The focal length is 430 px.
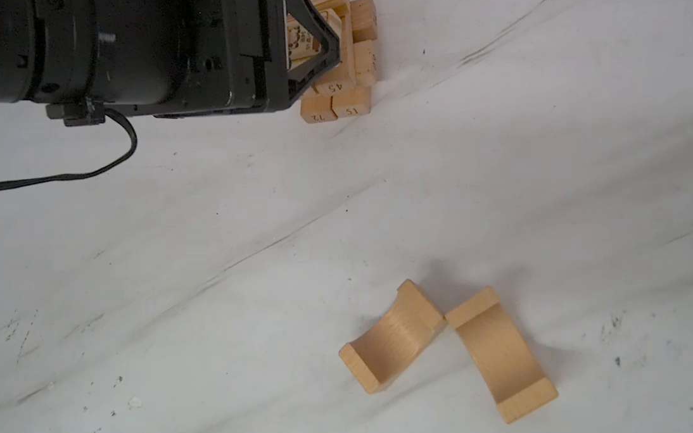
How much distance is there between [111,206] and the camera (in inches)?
15.34

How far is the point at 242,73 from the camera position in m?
0.179

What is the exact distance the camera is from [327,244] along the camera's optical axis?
0.302 m

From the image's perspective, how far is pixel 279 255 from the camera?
313 mm

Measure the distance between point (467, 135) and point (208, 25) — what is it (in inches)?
6.92

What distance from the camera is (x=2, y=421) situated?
1.211ft

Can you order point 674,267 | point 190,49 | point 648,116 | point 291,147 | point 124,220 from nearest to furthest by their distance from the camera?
point 190,49, point 674,267, point 648,116, point 291,147, point 124,220

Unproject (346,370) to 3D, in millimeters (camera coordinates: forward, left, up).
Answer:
(274, 0, -94)

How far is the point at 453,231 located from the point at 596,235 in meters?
0.081

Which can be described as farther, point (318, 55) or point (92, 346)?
point (92, 346)

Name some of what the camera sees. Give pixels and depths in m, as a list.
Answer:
- tower [344,95]: 0.308 m

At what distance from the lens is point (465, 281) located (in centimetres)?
26.1

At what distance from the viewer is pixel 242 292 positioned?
1.037 ft

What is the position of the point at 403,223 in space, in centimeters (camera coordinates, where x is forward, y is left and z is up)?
(28.5, -3.8, -0.5)

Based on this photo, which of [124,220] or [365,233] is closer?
[365,233]

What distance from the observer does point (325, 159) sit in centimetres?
32.0

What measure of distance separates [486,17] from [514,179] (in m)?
0.115

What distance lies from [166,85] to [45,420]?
321 millimetres
